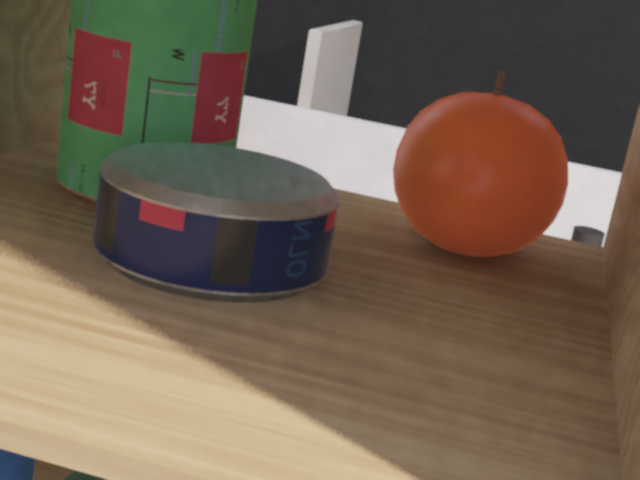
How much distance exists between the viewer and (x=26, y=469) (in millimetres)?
354

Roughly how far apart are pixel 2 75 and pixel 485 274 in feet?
0.747

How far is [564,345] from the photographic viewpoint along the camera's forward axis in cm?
34.7

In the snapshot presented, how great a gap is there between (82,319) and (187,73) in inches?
4.99

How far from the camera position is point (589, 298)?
40.2 centimetres

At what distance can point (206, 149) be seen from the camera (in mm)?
386

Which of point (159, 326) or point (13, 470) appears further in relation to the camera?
point (13, 470)

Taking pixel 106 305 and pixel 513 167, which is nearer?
pixel 106 305

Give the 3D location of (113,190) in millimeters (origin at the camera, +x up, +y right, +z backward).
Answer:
(16, -68, -335)

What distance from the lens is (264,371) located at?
289 millimetres

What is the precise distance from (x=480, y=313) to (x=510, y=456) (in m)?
0.106

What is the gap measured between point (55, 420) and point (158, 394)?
0.030 metres

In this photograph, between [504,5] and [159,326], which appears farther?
[504,5]

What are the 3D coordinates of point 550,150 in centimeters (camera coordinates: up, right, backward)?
(3.6, 9.2, -40.4)

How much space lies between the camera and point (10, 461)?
13.69 inches

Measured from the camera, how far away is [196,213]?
1.053 ft

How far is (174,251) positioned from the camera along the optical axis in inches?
12.82
